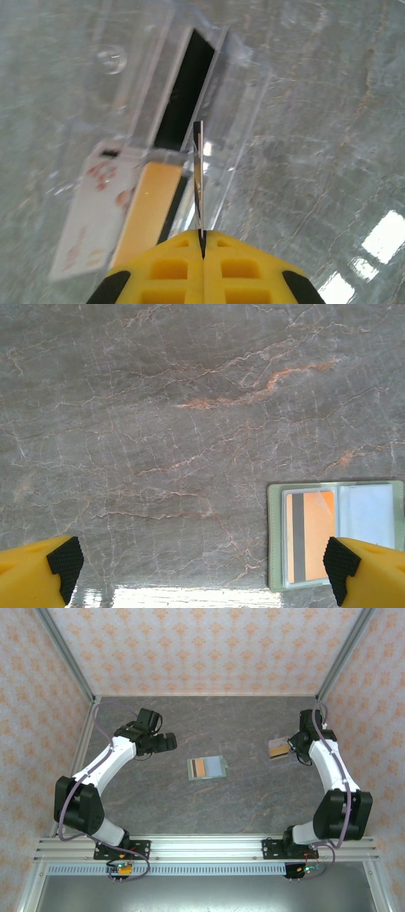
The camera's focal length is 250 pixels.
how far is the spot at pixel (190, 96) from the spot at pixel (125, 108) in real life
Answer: Measured point to point, the spot at pixel (125, 108) and the spot at pixel (190, 96) are 10.2 cm apart.
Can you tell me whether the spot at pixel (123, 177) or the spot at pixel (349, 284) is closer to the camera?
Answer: Depth-wise, of the spot at pixel (123, 177) and the spot at pixel (349, 284), the nearer is the spot at pixel (123, 177).
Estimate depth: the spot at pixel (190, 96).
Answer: The spot at pixel (190, 96) is at a depth of 18.6 cm.
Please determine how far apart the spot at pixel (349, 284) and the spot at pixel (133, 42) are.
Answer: The distance separating the spot at pixel (349, 284) and the spot at pixel (133, 42) is roughly 30.3 cm.
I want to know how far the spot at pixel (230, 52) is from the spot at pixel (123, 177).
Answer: A straight line from the spot at pixel (230, 52) to the spot at pixel (123, 177) would be 15.0 cm long.
